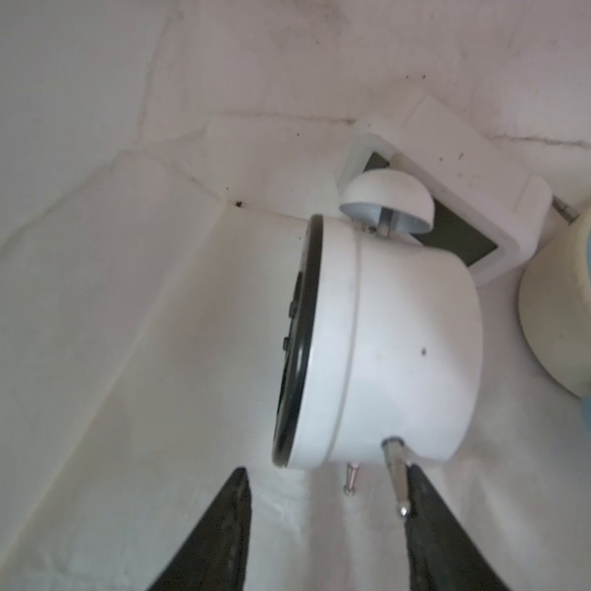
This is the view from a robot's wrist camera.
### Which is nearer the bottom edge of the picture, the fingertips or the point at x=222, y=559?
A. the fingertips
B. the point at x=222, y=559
B. the point at x=222, y=559

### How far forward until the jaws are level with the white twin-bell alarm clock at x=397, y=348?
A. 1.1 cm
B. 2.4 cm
A. 1.1 cm

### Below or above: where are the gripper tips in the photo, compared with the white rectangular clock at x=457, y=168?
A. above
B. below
B. below

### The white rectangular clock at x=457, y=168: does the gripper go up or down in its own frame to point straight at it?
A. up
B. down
A. up

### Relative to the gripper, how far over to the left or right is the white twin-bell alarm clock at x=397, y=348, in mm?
right 19 mm

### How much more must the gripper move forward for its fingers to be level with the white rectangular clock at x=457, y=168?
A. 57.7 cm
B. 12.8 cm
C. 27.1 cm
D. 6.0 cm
D. 6.0 cm

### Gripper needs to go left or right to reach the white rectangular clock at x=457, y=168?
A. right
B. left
A. right

